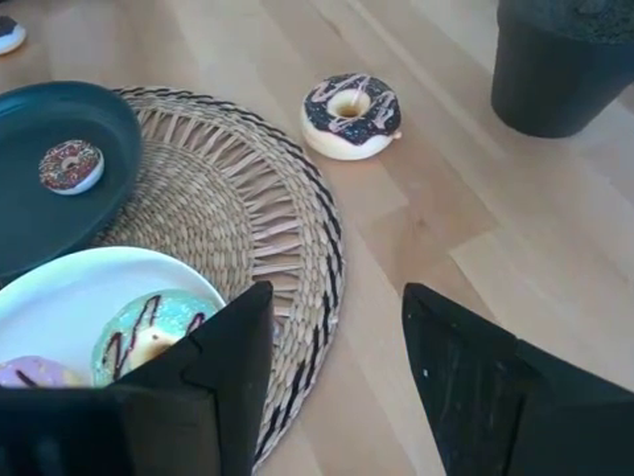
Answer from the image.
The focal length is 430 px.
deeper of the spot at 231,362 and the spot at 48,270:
spot at 48,270
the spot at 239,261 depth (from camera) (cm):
30
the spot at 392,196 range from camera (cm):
33
